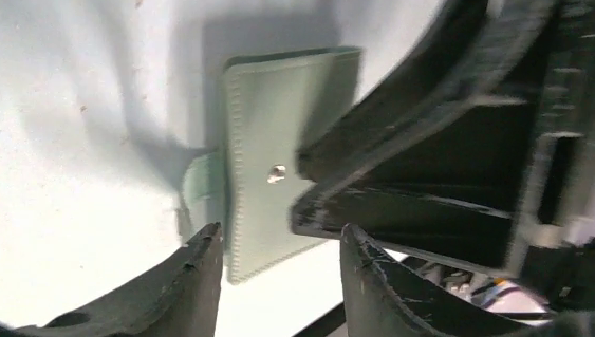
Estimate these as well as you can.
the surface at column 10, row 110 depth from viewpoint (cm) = 14.0
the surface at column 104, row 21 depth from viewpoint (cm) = 14.8
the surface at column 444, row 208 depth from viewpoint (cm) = 16.1
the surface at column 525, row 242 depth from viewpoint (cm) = 15.5
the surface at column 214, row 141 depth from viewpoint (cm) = 19.6
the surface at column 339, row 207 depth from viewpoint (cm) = 17.0
